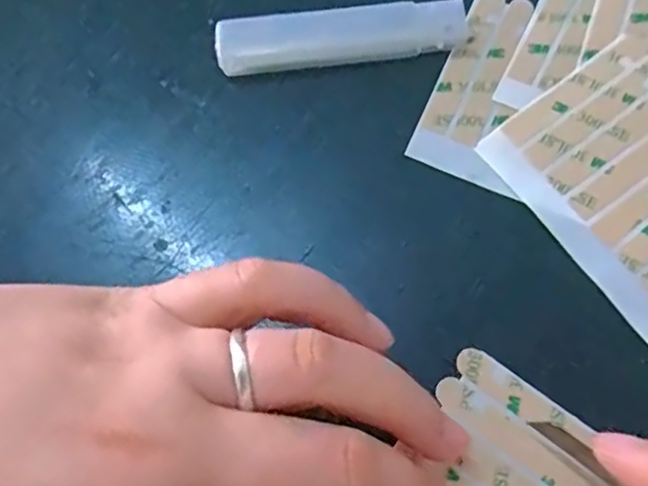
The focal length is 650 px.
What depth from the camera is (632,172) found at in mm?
206

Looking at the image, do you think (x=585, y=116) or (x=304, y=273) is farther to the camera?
(x=585, y=116)

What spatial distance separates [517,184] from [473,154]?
0.056 ft

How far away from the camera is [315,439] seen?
140 millimetres

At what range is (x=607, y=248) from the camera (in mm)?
200

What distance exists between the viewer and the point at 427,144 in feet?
0.700

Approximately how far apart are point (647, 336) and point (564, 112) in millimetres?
77

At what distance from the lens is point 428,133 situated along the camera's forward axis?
21.4cm

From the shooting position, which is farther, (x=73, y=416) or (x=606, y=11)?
(x=606, y=11)

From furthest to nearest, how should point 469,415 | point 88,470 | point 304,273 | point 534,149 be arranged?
point 534,149, point 469,415, point 304,273, point 88,470

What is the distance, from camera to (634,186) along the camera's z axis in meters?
0.204

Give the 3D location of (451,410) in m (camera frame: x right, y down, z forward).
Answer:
(0.037, 0.049, 0.185)

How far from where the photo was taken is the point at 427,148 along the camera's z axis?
0.698 feet

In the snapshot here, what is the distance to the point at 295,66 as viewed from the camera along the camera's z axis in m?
0.223

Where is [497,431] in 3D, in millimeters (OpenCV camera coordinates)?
(50, 54, 183)

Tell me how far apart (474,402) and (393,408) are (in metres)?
0.044

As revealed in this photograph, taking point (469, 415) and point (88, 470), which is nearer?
point (88, 470)

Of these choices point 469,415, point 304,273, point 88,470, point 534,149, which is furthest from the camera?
point 534,149

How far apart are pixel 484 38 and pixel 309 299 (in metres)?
0.122

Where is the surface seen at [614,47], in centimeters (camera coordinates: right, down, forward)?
(9.9, -6.7, 22.0)

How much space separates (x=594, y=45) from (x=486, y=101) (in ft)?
0.140

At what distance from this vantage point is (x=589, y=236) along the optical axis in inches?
7.91
